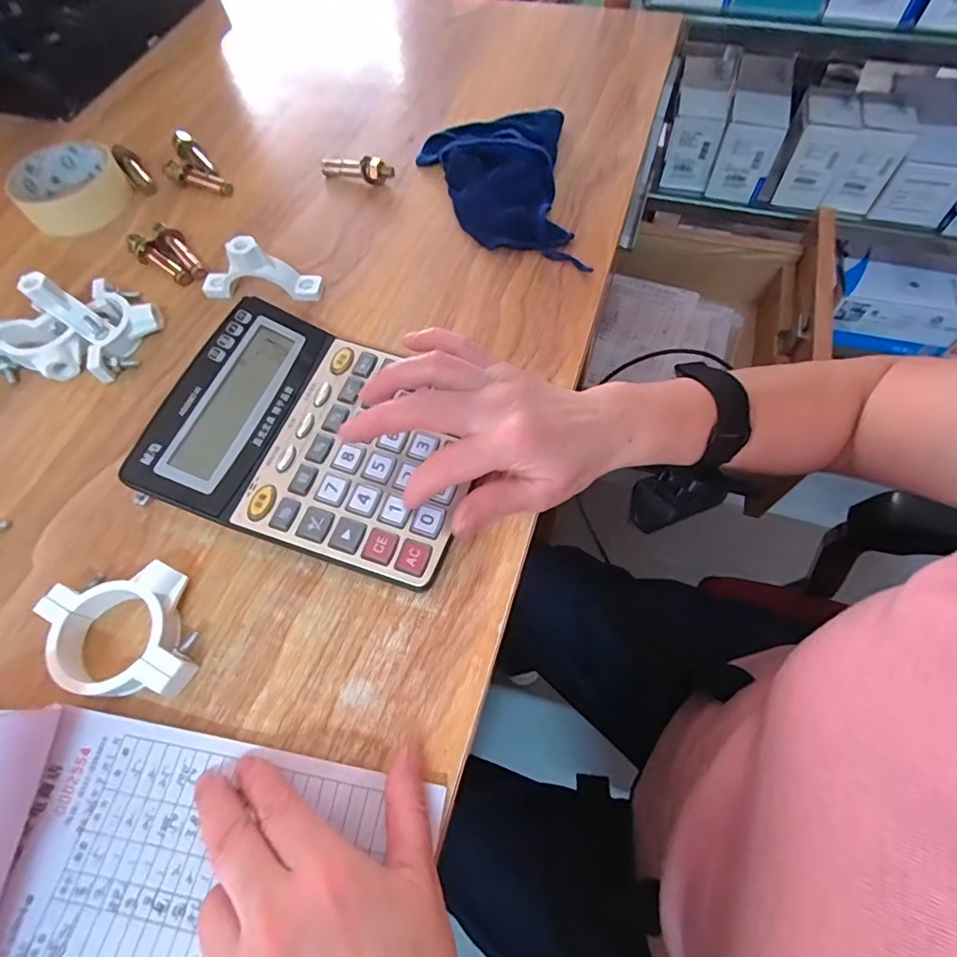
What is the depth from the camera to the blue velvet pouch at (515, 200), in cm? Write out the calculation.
Edge pixels: (553, 108), (582, 272)
True span across the line of sight ≈ 13.4 cm
Apparent span = √((582 - 553)² + (272 - 108)²) = 167 px
Focal length ≈ 520 px
Depth = focal length × true span / apparent span = 520 × 13.4 / 167 = 41.7 cm
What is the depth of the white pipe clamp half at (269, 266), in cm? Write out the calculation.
Edge pixels: (204, 278), (322, 282)
True span across the line of sight ≈ 8.5 cm
Apparent span = √((322 - 204)² + (282 - 278)²) = 118 px
Depth = focal length × true span / apparent span = 520 × 8.5 / 118 = 37.5 cm
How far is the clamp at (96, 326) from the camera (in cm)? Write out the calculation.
Edge pixels: (24, 275), (114, 381)
True span across the line of sight ≈ 9.7 cm
Apparent span = √((114 - 24)² + (381 - 275)²) = 139 px
Depth = focal length × true span / apparent span = 520 × 9.7 / 139 = 36.3 cm
